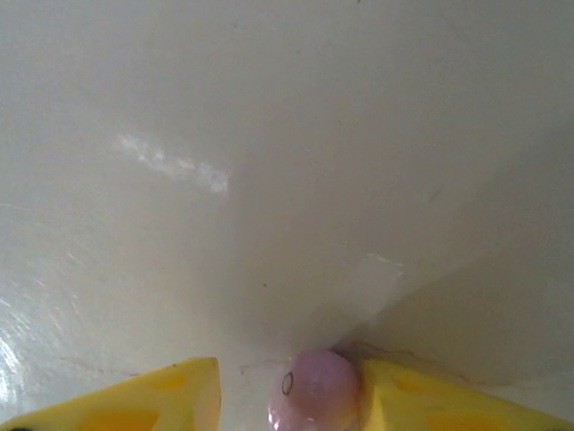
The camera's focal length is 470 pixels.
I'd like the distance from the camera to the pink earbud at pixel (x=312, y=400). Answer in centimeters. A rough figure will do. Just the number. 8
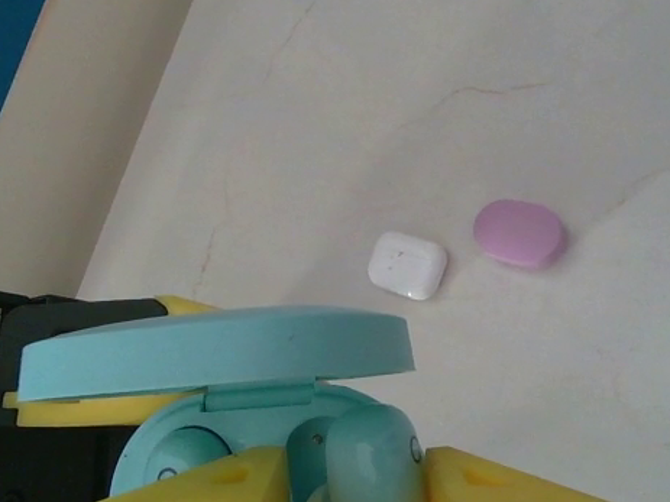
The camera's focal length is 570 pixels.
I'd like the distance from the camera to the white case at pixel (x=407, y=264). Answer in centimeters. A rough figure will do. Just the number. 42
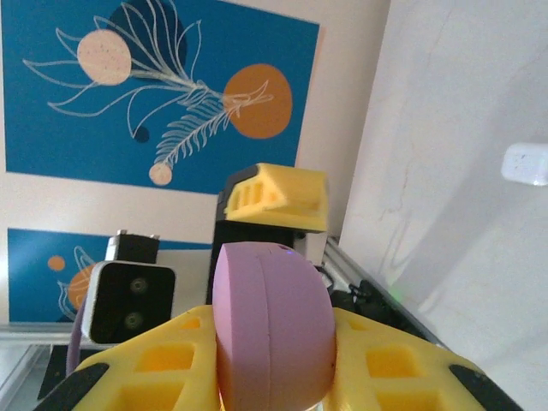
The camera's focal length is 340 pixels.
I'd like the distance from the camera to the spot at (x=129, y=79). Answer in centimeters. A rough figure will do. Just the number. 69
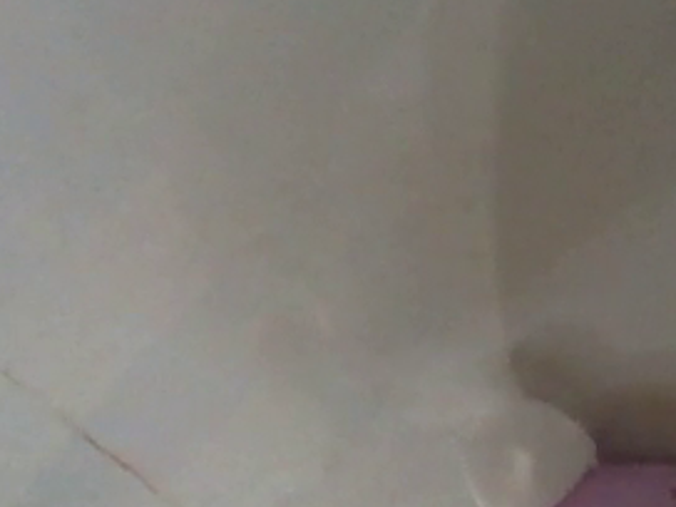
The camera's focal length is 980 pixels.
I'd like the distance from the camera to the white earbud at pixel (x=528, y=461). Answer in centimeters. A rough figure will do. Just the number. 9
